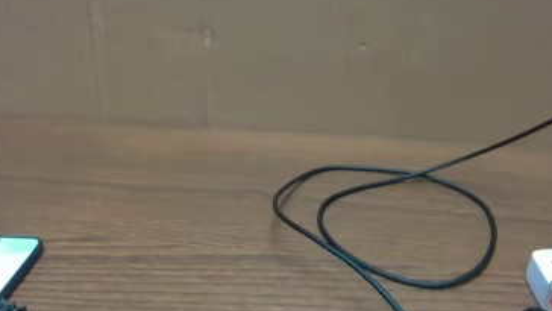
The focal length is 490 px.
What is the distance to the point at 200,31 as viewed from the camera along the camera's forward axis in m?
0.60

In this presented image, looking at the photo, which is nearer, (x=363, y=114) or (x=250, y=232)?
(x=250, y=232)

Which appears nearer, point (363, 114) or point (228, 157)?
point (228, 157)

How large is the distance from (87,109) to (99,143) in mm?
91

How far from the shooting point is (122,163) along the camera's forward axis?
55.6 centimetres

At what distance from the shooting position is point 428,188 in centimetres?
50.8

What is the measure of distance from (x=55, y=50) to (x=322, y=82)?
13.78 inches

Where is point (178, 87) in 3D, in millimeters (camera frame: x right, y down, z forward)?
(-126, -88, 637)

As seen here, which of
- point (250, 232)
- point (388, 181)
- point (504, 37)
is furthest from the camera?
point (504, 37)

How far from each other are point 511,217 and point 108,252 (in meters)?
0.37

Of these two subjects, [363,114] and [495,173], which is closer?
[495,173]

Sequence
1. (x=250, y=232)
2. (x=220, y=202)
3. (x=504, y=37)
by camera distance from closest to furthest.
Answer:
(x=250, y=232) < (x=220, y=202) < (x=504, y=37)

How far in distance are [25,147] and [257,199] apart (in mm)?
307

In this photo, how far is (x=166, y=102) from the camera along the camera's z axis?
0.65 meters

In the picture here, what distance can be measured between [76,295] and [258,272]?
137 mm

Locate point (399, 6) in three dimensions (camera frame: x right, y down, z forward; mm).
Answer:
(142, -170, 561)

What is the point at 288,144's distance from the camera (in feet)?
1.97

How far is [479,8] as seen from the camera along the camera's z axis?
55.0cm

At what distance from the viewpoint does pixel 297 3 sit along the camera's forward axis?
575 mm

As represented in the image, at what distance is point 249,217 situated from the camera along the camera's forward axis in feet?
1.50

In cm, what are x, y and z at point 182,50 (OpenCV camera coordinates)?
(-11.7, -13.1, 61.6)

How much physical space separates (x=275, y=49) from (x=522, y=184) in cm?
31.8

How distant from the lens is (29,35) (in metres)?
0.64
